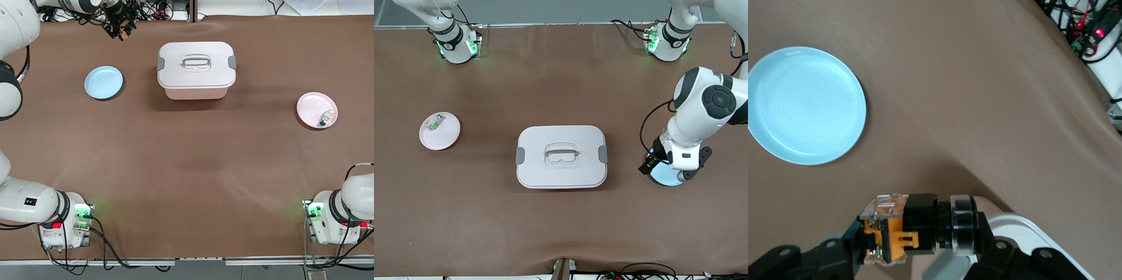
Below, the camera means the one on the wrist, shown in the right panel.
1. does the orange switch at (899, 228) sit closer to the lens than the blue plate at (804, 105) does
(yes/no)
yes
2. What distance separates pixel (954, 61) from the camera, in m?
0.395
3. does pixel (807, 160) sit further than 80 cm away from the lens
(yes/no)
no
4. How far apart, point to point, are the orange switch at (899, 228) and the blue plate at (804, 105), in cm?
33.2
